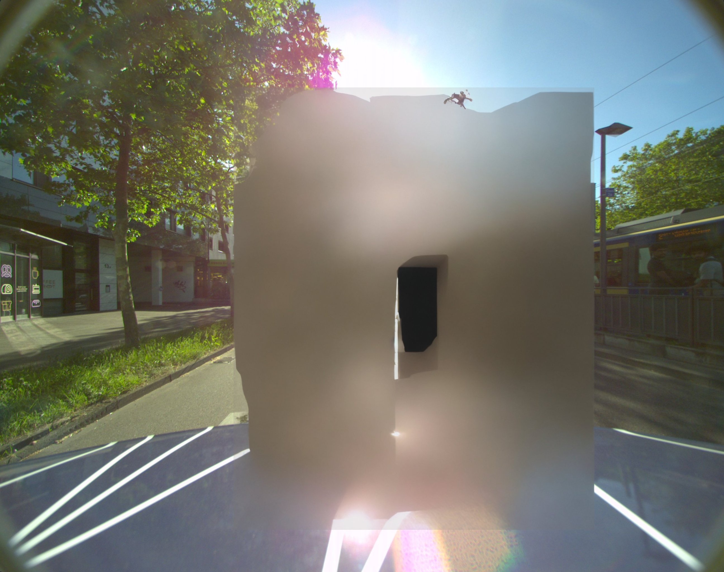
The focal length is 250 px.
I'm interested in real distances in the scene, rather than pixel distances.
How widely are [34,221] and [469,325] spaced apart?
18.4 metres

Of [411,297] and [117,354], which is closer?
[117,354]

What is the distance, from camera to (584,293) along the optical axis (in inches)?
265

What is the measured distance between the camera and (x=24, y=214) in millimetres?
10332

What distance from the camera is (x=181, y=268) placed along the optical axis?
75.9 ft

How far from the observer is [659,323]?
4.48m

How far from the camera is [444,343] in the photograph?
23.3 feet

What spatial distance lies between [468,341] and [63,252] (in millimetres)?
19458

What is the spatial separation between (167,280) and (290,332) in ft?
66.3

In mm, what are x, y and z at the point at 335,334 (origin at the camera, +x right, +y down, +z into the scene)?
(-923, 1481, 8312)

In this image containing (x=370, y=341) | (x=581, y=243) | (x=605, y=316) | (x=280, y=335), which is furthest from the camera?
(x=581, y=243)

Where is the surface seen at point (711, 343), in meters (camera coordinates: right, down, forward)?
(5.26, 0.82, 3.85)

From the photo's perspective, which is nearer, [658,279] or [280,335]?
[658,279]

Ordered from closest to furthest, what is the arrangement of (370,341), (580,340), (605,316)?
(605,316), (580,340), (370,341)

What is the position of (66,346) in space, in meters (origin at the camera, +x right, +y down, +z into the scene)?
(-8.32, 1.60, 7.13)

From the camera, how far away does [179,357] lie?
539 centimetres

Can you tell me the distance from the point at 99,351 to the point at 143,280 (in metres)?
21.0

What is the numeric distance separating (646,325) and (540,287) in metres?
4.30

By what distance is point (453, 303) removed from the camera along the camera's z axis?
43.4ft

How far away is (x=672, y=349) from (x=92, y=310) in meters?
22.8

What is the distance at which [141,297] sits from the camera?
75.5 ft

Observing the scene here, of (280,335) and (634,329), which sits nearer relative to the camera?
(634,329)

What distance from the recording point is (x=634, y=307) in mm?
4842
